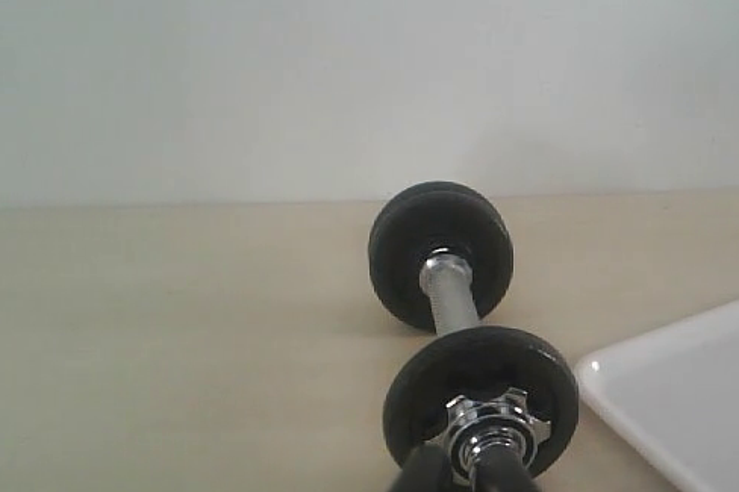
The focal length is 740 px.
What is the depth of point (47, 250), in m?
0.607
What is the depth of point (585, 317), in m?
0.509
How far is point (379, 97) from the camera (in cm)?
63.3
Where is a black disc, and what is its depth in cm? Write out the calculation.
Pixel: (438, 215)
Edges: (369, 273), (508, 235)
Apparent span = sqrt((508 - 369)^2 + (273 - 235)^2) = 144 px
Real span ≈ 9.1 cm
Distance from the camera = focal length * real span / apparent span = 740 * 9.1 / 144 = 46.8 cm
